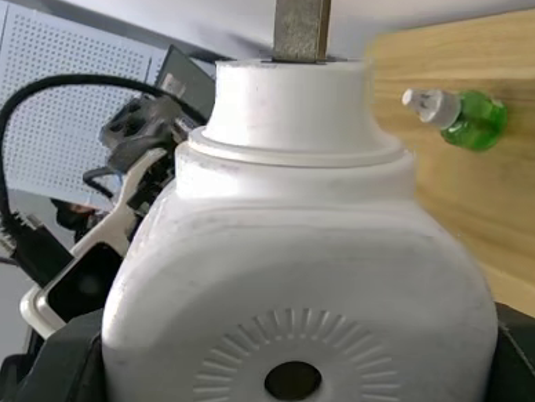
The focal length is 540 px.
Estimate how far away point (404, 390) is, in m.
0.076
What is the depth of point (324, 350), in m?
0.075
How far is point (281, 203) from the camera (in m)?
0.072
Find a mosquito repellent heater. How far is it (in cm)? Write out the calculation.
Pixel: (293, 383)
Endpoints: (108, 300), (492, 300)
Span in the image = 492 − 108 = 384 px
True span ≈ 5.3 cm
Depth = focal length × true span / span in the image = 540 × 5.3 / 384 = 7.5 cm
